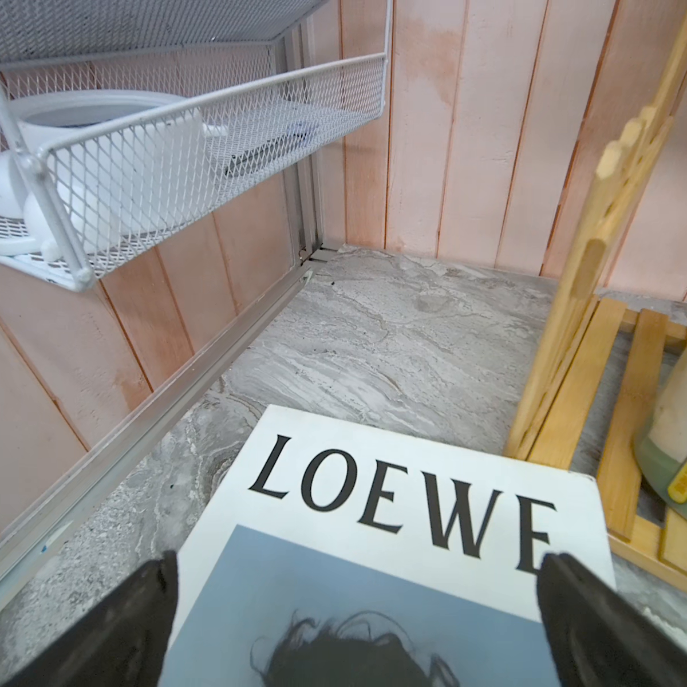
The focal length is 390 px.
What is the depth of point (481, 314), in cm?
35.2
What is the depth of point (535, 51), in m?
0.342
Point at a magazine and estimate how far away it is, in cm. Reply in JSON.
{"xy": [368, 542], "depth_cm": 16.1}
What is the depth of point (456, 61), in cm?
36.9
